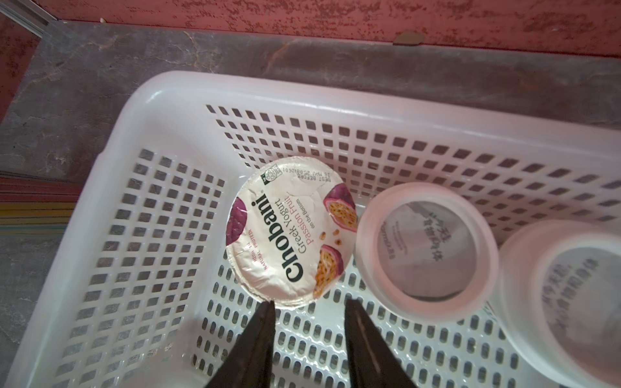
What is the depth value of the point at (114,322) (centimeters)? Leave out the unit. 15.6
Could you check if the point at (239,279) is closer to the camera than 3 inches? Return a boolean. false
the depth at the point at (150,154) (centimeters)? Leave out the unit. 16.3
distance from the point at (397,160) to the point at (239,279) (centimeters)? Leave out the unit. 13.0
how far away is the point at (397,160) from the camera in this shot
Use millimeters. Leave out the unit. 137
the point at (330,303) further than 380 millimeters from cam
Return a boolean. false
